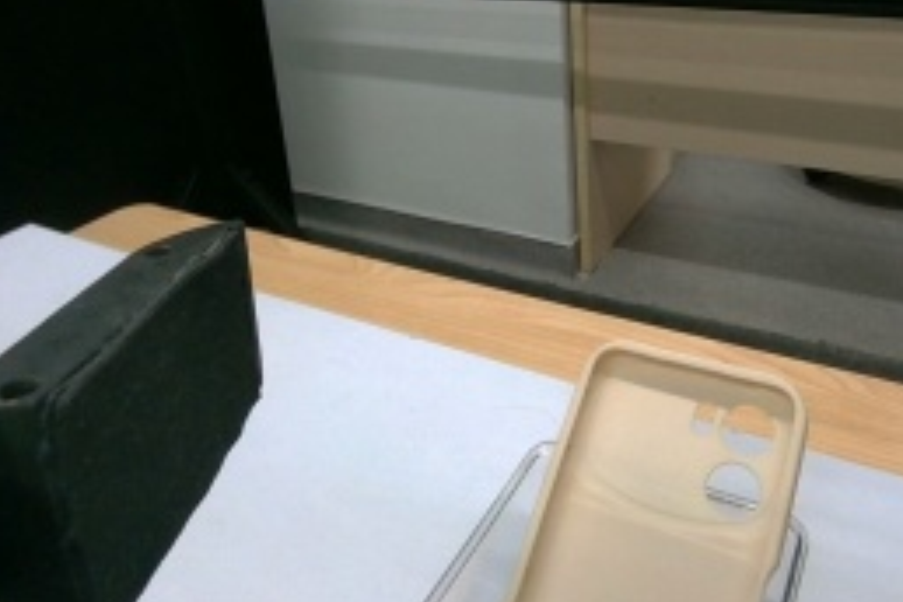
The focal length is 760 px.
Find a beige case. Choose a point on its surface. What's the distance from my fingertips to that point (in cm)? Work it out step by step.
Where the fingertips would meet: at (593, 245), depth ≈ 11.2 cm
Beige case: at (666, 495), depth ≈ 26.1 cm
Ahead = object depth - fingertip depth = 26.1 - 11.2 = 14.9 cm
Right of the fingertips ≈ 3.7 cm
Down from the fingertips ≈ 9.5 cm
Straight-line distance = sqrt(ahead^2 + right^2 + down^2) = sqrt(14.9^2 + 3.7^2 + 9.5^2) = 18.1 cm
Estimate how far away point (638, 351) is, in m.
0.281
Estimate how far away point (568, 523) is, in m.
0.263
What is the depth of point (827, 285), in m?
1.625
